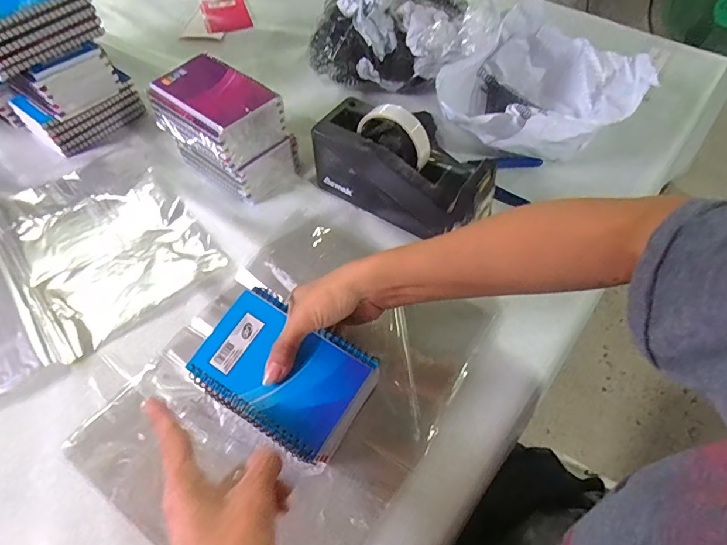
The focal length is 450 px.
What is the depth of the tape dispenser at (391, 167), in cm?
49.5
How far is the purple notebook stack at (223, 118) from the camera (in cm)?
54.1
